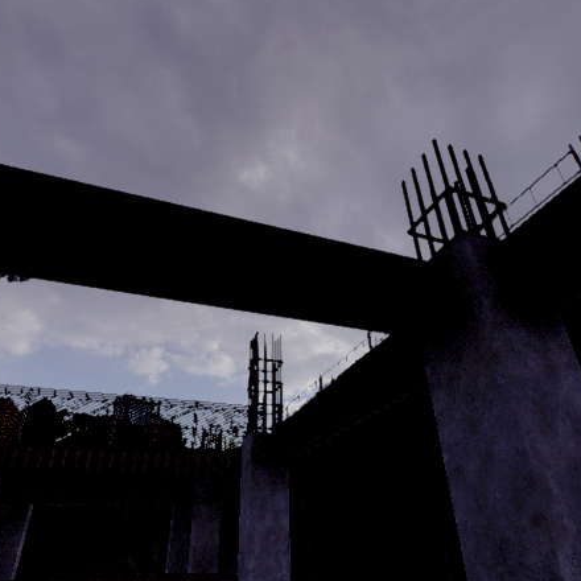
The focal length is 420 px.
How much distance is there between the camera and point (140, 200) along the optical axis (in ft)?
7.06

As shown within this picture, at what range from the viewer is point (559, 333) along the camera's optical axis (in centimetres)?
251

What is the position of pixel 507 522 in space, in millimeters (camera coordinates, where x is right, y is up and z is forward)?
(1058, -1129, 1985)

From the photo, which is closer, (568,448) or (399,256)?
(568,448)

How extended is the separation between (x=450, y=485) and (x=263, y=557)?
14.5ft

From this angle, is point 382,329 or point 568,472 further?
point 382,329

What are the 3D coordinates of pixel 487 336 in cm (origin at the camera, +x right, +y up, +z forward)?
(110, -26, 233)

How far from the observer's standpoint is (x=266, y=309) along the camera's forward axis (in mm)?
2383

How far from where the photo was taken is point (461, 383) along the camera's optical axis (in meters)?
2.45

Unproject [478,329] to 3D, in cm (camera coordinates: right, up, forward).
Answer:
(109, -23, 241)

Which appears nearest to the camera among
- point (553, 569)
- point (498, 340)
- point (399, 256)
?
point (553, 569)

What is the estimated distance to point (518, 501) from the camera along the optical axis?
1953 millimetres

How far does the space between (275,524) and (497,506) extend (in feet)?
15.6

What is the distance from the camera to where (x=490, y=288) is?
8.20 ft

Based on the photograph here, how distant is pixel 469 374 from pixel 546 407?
409mm

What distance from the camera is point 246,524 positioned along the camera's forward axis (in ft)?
19.8

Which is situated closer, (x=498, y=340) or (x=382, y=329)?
(x=498, y=340)

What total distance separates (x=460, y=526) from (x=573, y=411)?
0.87m

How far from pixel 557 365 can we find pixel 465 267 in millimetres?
755

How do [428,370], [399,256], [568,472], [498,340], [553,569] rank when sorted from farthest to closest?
[428,370]
[399,256]
[498,340]
[568,472]
[553,569]

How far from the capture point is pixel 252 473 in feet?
20.6

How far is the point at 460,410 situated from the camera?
242 cm

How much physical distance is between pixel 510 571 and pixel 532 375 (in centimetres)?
96
